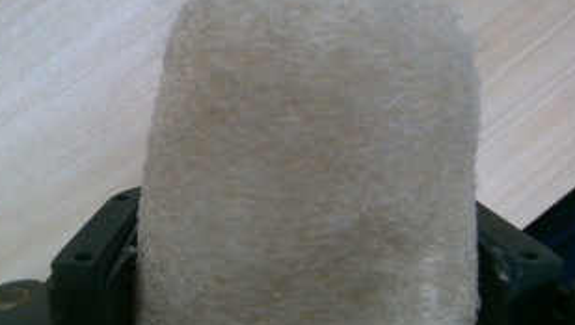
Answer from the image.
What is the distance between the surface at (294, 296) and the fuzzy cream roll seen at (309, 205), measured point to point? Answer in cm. About 1.4 centimeters.
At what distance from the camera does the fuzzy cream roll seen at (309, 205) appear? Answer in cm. About 6.1 centimeters.
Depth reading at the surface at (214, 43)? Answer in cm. About 6.4 centimeters.
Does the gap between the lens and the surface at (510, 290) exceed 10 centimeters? No.
